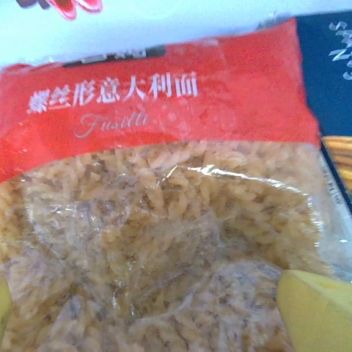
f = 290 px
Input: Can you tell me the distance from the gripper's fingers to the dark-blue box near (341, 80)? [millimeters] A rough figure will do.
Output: 139
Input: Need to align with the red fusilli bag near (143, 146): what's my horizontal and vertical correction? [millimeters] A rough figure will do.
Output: 0 to the right and 35 up
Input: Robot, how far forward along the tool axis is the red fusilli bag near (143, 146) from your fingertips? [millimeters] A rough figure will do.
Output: 39
